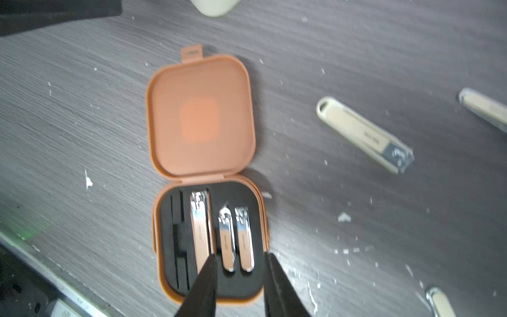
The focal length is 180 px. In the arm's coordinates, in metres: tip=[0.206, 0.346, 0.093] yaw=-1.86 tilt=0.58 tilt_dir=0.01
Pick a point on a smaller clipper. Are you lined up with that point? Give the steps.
Smaller clipper: pixel (226, 228)
Spot straight below the gripper: (262, 226)
Offset right in the picture ≈ -0.034 m
Offset up in the picture ≈ -0.003 m
Picture right, in the arm's axes = (cos(yaw), sin(yaw)) = (cos(-1.86), sin(-1.86)) = (-0.285, -0.958)
Picture up, in the arm's axes = (-sin(yaw), cos(yaw)) = (0.958, -0.285)
Move = offset right · picture right + offset up · picture up = -0.034 · (-0.285, -0.958) + (-0.003) · (0.958, -0.285) = (0.007, 0.033) m
New position = tip + move = (0.206, 0.346) + (0.007, 0.033) = (0.213, 0.379) m
Length of the move = √(0.007² + 0.033²) = 0.034 m
Lined up (within 0.02 m)? 0.034 ≥ 0.02, so no
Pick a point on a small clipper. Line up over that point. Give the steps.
Small clipper: pixel (368, 136)
Spot straight below the gripper: (262, 226)
Offset right in the picture ≈ 0.091 m
Offset up in the picture ≈ 0.074 m
Picture right, in the arm's axes = (cos(yaw), sin(yaw)) = (cos(-1.86), sin(-1.86)) = (-0.285, -0.958)
Picture up, in the arm's axes = (-sin(yaw), cos(yaw)) = (0.958, -0.285)
Move = offset right · picture right + offset up · picture up = 0.091 · (-0.285, -0.958) + 0.074 · (0.958, -0.285) = (0.045, -0.108) m
New position = tip + move = (0.206, 0.346) + (0.045, -0.108) = (0.251, 0.238) m
Length of the move = √(0.045² + (-0.108)²) = 0.117 m
Lined up before moving (within 0.02 m)? 0.117 ≥ 0.02, so no
